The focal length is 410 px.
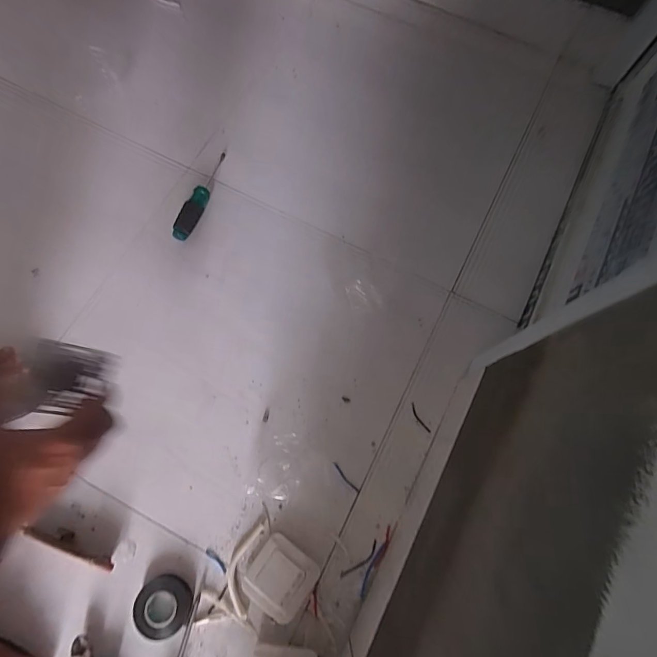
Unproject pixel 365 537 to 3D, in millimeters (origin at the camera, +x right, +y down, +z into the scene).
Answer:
(50, 281, 545)

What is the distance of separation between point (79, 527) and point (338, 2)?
3.450 ft

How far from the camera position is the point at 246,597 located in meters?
0.518

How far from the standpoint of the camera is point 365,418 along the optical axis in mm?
590

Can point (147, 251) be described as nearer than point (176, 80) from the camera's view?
Yes

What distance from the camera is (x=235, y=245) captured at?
65.9cm

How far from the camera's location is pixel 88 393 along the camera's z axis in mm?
406

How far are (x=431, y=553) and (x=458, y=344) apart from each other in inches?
12.61

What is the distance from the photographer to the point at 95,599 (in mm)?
524

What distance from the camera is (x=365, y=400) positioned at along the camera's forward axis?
1.959 feet

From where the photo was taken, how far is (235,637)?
1.658 feet

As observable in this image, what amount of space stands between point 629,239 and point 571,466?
0.354m

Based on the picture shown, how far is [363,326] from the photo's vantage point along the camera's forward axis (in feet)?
2.034

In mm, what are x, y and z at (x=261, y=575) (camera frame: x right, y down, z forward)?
(-84, 310, 510)

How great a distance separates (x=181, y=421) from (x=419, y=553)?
0.357 metres

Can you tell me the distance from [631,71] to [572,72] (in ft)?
0.451

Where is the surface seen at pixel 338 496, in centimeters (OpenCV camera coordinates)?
(1.4, 23.1, 55.8)

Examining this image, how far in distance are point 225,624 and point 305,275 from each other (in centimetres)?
48.5

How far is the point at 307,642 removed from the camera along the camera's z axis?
20.15 inches

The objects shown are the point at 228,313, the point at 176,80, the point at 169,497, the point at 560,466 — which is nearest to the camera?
the point at 560,466

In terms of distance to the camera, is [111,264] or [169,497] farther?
[111,264]

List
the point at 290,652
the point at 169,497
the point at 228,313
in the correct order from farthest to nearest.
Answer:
the point at 228,313 → the point at 169,497 → the point at 290,652

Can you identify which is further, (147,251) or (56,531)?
(147,251)
